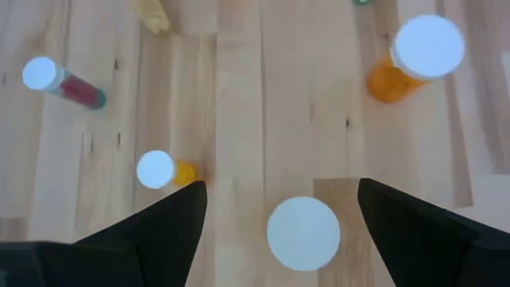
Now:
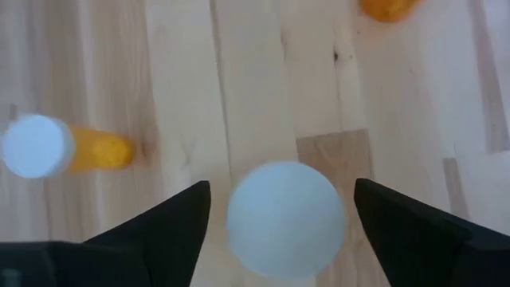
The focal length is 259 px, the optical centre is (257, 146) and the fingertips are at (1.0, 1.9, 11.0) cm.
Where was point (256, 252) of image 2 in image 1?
[286, 251]
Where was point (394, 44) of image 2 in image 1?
[391, 118]
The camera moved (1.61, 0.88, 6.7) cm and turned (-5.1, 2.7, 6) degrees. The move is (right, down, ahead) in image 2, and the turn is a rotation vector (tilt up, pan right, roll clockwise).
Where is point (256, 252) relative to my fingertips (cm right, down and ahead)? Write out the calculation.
Match in image 1: (286, 251)
Lens distortion: small
With the camera's turn undone = (286, 251) rotated by (5.1, -2.7, -6) degrees = (282, 222)
Disparity in y = 222 - 252 = -30 px
Pixels from centre = 222 - 146 = 76 px
Depth = (focal length · move down - pixels from centre · move ahead) / disparity = (259 · 0.88 - 76 · 6.7) / (-30) = (227.92 - 509.2) / (-30) = -281.28 / (-30) = 9.4 cm
Right of the camera = (x - centre x) · depth / focal length = (256 - 257) · 9.4 / 259 = 0.0 cm
Down from the camera = (y - centre y) · depth / focal length = (252 - 146) · 9.4 / 259 = 3.8 cm
From the fingertips = (right, down, depth) - fingertips = (0.0, 3.8, 9.4) - (1.0, 1.9, 11.0) = (-1.0, 1.9, -1.6) cm
If I closed now, would that point be between the fingertips? maybe
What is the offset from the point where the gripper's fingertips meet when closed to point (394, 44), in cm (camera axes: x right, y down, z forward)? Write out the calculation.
Match in image 1: (391, 118)
Lens distortion: small
With the camera's turn undone = (391, 118) rotated by (5.1, -2.7, -6) degrees = (373, 82)
Disparity in y = 82 - 44 = 38 px
Pixels from centre = 82 - 146 = -64 px
Depth = (focal length · move down - pixels from centre · move ahead) / disparity = (259 · 0.88 - (-64) · 6.7) / 38 = (227.92 - (-428.8)) / 38 = 656.72 / 38 = 17.3 cm
Right of the camera ≈ 9.3 cm
Down from the camera ≈ -6.9 cm
From the fingertips = (right, down, depth) - fingertips = (9.3, -6.9, 17.3) - (1.0, 1.9, 11.0) = (8.3, -8.8, 6.3) cm
If I closed now, would that point be between the fingertips? no
